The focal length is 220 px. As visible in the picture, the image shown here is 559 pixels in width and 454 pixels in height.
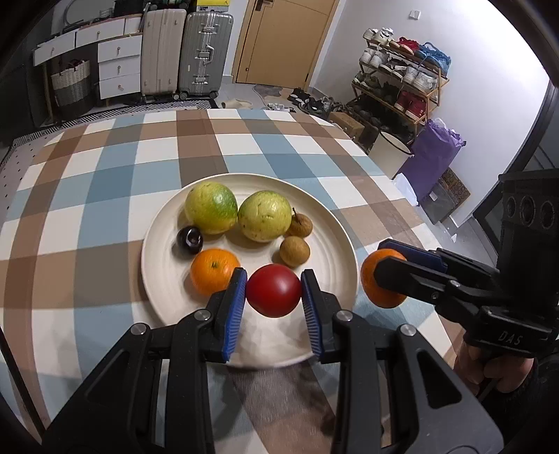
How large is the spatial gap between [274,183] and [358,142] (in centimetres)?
158.9

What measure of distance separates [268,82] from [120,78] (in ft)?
5.551

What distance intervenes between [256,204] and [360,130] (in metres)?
1.573

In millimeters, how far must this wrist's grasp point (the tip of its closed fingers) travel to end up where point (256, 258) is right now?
80

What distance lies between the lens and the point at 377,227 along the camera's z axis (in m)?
0.292

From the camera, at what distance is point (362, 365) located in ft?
0.176

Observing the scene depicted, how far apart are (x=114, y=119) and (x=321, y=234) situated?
45.6 cm

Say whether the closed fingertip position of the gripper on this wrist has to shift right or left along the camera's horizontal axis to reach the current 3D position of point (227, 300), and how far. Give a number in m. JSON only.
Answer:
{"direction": "left", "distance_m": 0.021}

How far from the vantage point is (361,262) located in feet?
0.789

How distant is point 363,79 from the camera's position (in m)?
1.389

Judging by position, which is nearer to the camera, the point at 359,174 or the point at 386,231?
the point at 386,231

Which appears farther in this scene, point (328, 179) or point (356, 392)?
point (328, 179)

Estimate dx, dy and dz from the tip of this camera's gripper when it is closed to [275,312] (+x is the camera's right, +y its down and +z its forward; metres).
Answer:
(0.001, 0.019, -0.017)

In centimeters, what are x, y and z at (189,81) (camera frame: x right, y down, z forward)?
(-68.0, -111.4, 138.8)

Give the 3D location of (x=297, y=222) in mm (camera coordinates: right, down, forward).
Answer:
(25, 4, 222)

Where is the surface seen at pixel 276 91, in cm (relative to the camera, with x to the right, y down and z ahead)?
(3.4, -142.1, 211.1)

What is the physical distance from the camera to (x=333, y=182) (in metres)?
0.336

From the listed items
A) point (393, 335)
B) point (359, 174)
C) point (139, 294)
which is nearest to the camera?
point (393, 335)

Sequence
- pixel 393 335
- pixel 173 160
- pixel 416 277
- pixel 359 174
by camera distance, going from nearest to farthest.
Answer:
1. pixel 393 335
2. pixel 416 277
3. pixel 173 160
4. pixel 359 174

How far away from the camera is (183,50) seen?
116.5 centimetres

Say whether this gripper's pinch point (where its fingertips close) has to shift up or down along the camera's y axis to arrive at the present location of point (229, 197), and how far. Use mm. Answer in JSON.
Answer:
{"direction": "up", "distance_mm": 54}

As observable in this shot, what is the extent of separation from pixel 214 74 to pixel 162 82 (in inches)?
17.22

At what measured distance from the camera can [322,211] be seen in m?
0.243

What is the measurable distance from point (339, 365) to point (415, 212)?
0.327 metres

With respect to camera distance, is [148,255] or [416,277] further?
[148,255]

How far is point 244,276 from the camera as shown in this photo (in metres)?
0.120

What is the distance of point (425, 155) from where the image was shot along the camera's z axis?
1081mm
